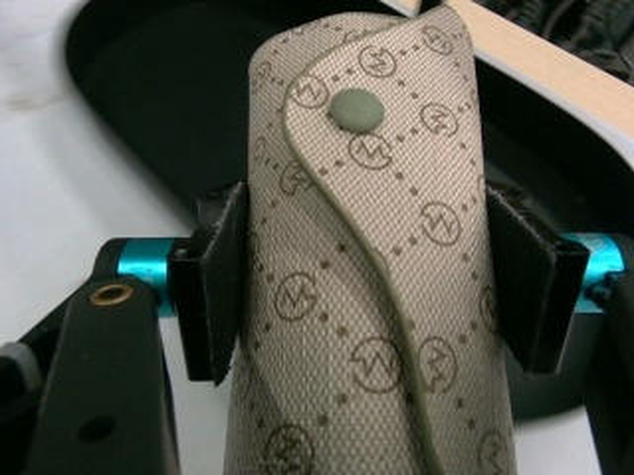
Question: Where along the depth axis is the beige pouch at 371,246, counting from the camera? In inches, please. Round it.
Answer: 3 inches

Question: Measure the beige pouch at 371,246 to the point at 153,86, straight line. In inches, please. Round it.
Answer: 8 inches

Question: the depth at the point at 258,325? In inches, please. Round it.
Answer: 3 inches

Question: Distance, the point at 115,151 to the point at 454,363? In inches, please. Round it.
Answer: 7 inches

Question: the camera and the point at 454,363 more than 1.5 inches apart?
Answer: yes

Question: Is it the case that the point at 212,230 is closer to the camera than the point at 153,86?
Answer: yes

